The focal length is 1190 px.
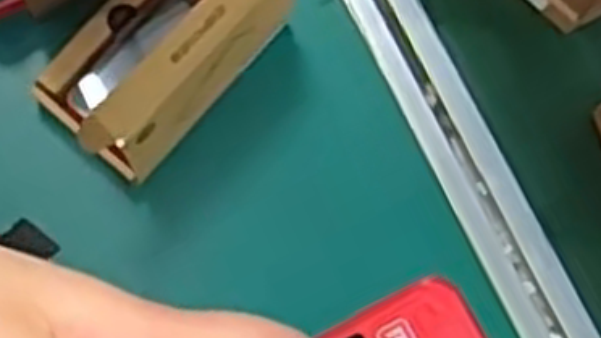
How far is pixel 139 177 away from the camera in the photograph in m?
0.662

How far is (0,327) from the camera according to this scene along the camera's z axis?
0.914 ft

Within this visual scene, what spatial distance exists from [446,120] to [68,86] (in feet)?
0.741

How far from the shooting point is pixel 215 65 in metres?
0.614

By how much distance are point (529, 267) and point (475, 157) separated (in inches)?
2.84

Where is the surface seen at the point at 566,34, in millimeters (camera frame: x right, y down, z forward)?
(163, -82, 729)

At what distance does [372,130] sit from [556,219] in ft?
0.416

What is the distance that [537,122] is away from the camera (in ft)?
2.395

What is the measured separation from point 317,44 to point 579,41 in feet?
0.536

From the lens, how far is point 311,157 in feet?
2.275

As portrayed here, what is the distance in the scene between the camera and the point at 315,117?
2.281ft

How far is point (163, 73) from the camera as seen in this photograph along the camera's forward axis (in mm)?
582

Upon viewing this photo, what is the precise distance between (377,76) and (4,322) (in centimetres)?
44.5

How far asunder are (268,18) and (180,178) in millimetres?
126

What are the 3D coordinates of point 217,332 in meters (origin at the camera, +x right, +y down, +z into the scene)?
(-0.021, 0.041, 0.307)

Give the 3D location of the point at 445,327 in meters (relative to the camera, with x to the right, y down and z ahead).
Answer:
(0.035, 0.038, 0.291)

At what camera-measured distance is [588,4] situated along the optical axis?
2.346 feet

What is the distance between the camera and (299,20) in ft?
2.307
